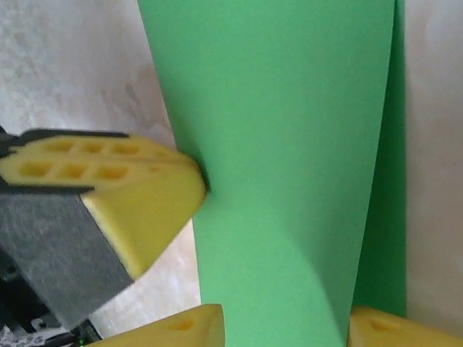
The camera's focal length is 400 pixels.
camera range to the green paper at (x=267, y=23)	9.9cm
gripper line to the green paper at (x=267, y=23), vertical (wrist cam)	6.3cm up
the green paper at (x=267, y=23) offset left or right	0.4cm left
